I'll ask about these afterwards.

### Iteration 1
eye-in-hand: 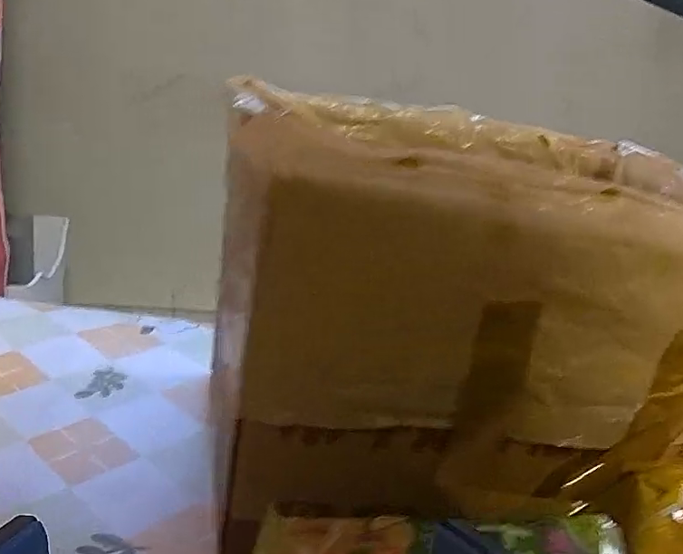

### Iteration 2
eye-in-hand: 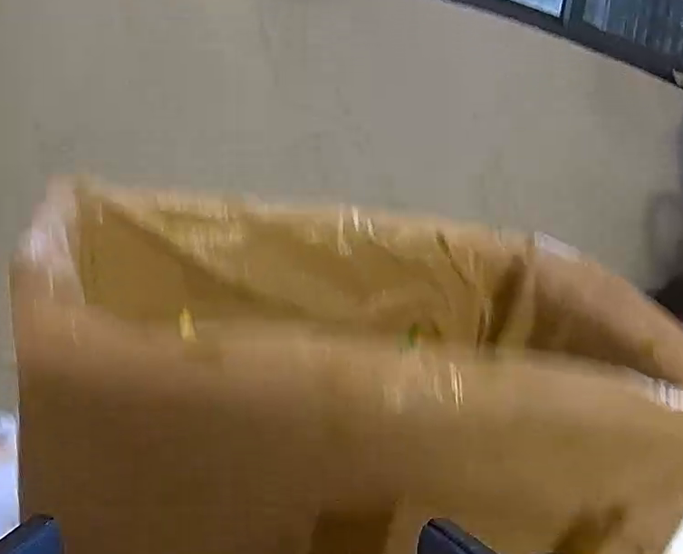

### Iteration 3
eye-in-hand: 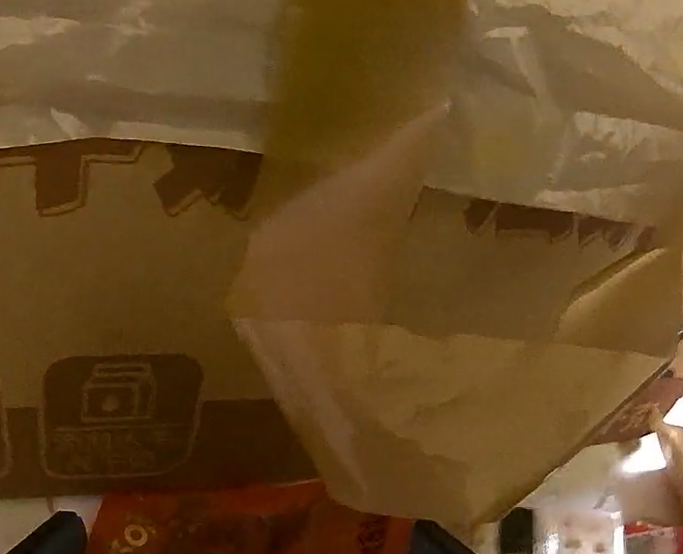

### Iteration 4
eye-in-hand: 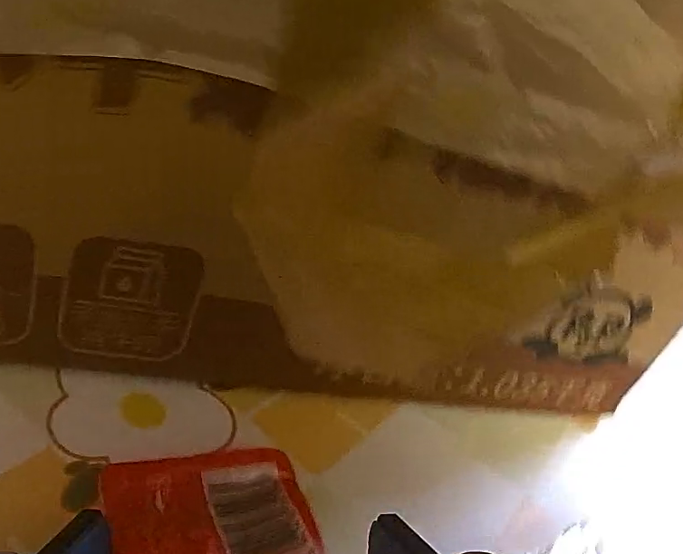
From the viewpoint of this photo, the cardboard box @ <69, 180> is 5 inches away.
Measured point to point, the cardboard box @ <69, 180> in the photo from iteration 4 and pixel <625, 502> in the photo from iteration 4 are 9 inches apart.
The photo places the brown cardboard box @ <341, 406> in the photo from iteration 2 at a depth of 8 inches.
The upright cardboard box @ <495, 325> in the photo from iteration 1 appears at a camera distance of 11 inches.
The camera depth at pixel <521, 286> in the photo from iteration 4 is 7 inches.
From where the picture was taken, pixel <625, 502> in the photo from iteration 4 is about 9 inches away.
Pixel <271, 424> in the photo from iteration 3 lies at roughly 6 inches from the camera.
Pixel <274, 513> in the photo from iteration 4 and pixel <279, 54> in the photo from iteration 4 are 4 inches apart.
